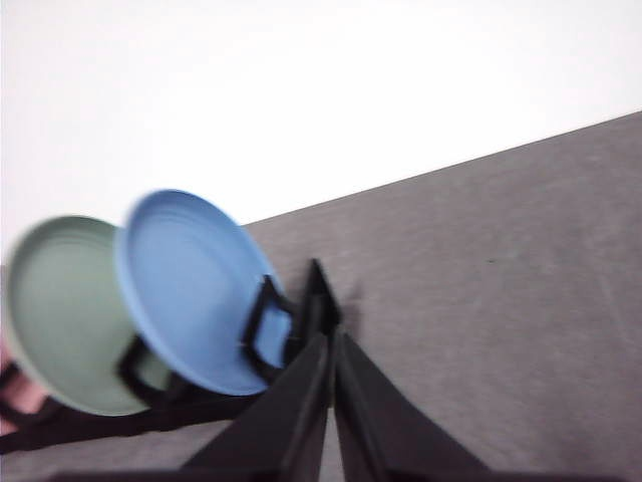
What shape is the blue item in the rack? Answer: It is round and fairly flat, like a disc.
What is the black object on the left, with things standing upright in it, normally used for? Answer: Holding plates upright
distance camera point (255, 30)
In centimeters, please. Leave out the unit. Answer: 65.5
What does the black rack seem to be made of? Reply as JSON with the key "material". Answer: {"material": "plastic"}
